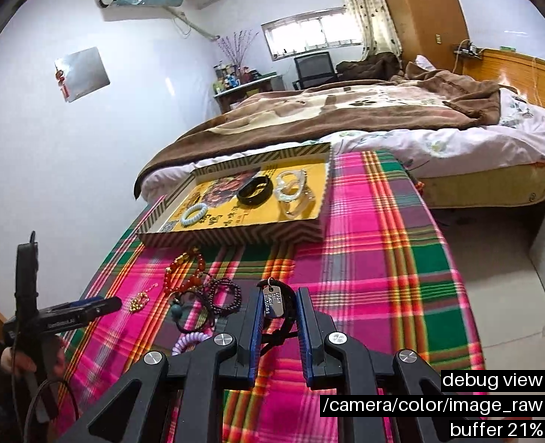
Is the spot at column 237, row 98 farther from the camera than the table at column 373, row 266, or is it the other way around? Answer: spot at column 237, row 98
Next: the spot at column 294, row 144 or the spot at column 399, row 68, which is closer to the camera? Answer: spot at column 294, row 144
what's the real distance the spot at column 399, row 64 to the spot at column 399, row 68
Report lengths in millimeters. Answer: 67
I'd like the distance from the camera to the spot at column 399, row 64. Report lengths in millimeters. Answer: 1785
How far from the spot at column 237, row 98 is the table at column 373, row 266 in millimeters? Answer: 2833
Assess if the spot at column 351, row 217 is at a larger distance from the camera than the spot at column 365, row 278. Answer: Yep
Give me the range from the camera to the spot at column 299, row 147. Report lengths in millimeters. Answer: 424
